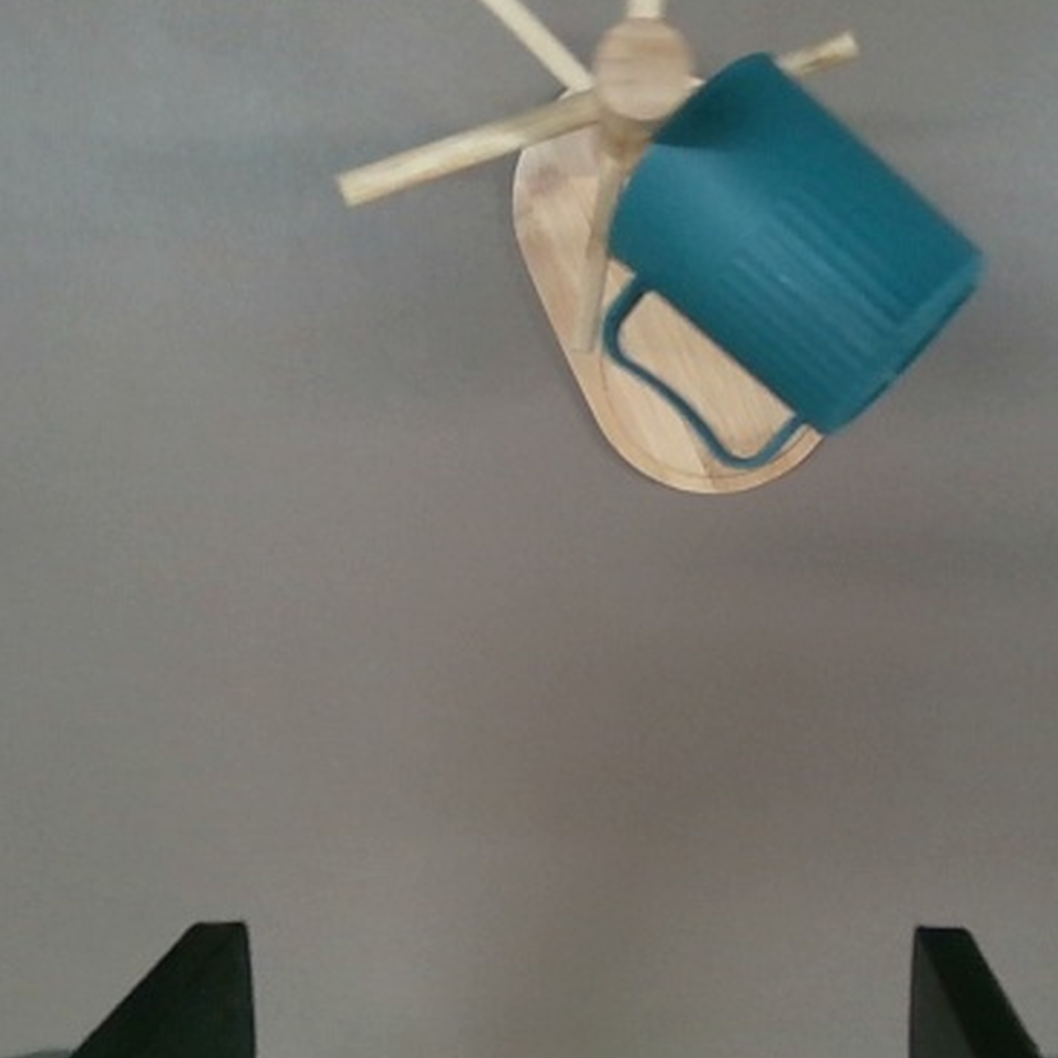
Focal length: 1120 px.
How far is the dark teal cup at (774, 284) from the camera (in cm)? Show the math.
Real span ≈ 9.9 cm
Opposite edges: (641, 162), (885, 386)
Span in the image = √((885 - 641)² + (386 - 162)²) = 331 px
Distance = focal length · real span / span in the image = 1120 · 9.9 / 331 = 33.5 cm
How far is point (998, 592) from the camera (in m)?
0.637
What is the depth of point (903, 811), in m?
0.674
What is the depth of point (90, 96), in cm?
53.3
